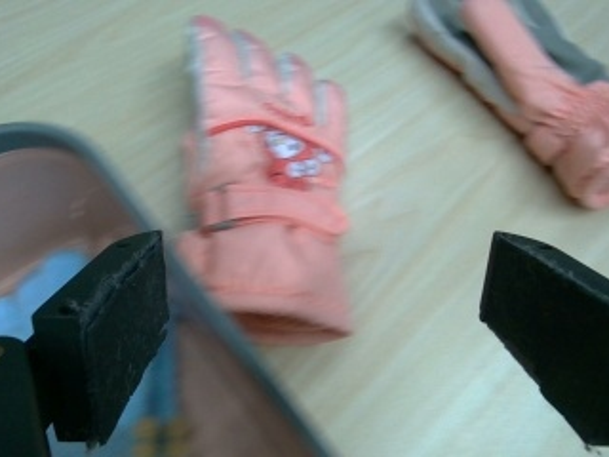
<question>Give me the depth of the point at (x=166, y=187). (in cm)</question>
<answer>About 25.4 cm</answer>
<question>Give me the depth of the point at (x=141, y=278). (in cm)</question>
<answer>About 7.7 cm</answer>
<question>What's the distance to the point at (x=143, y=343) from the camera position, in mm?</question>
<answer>About 79 mm</answer>
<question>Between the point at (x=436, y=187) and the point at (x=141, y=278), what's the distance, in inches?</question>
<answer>About 9.3 in</answer>
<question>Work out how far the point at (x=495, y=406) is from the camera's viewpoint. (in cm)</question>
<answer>About 22.2 cm</answer>
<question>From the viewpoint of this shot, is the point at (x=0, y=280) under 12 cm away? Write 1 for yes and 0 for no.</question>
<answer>0</answer>
